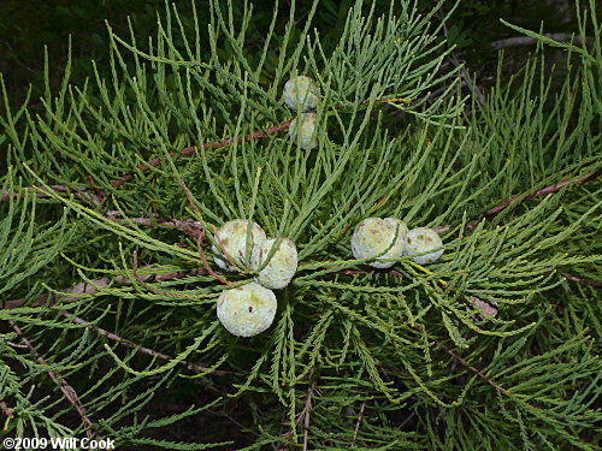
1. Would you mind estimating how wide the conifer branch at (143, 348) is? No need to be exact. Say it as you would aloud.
Four millimetres
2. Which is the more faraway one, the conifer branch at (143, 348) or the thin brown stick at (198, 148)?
The conifer branch
